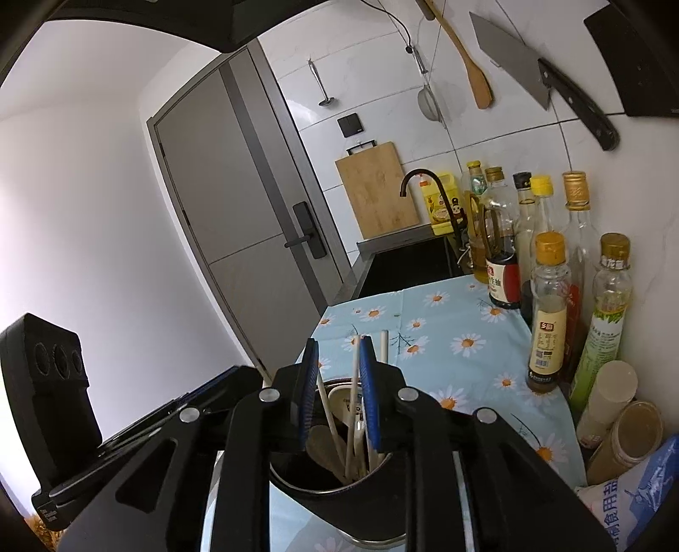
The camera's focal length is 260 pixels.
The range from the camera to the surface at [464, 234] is 31.1 in.
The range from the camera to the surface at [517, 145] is 13.0 in.
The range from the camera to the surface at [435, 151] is 35.7 in.
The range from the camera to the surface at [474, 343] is 15.2 in.
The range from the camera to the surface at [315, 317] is 56.4 in.
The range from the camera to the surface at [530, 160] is 12.0 in.
